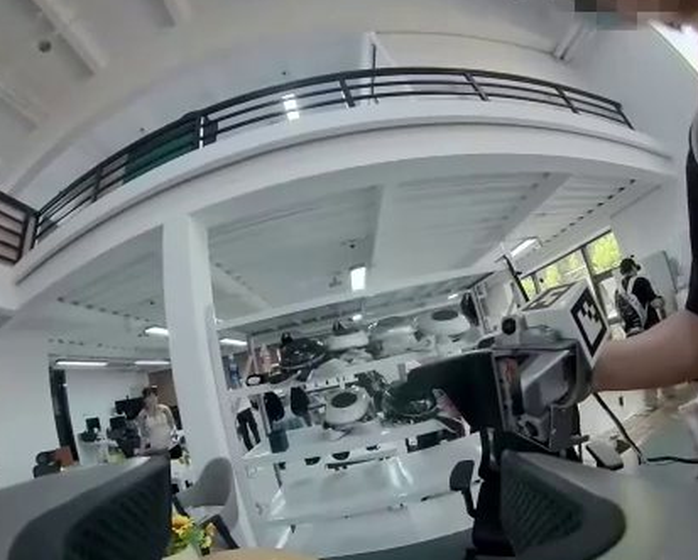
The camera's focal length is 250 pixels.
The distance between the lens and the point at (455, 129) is 175.7 centimetres.
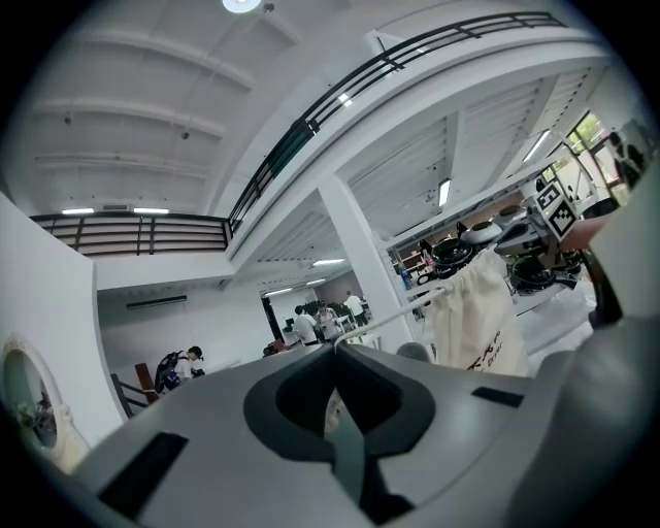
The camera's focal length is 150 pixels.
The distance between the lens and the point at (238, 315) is 340.2 centimetres.
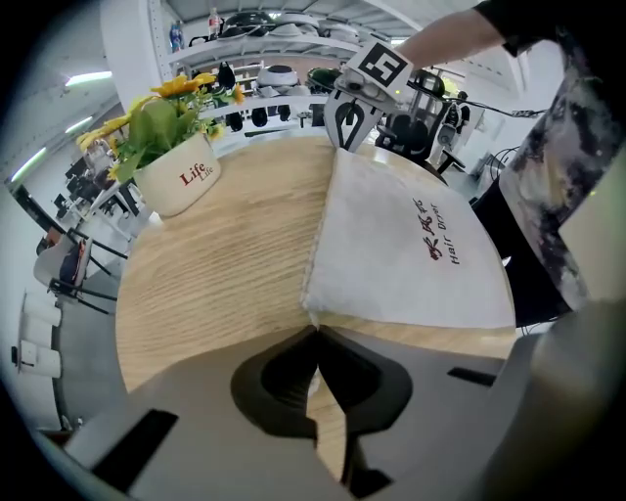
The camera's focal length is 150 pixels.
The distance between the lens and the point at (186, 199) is 15.5 centimetres.
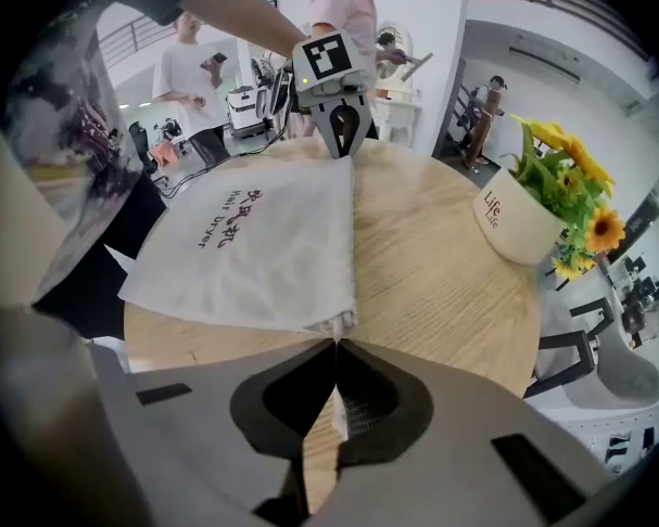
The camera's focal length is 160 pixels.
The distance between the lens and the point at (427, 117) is 104.8 centimetres.
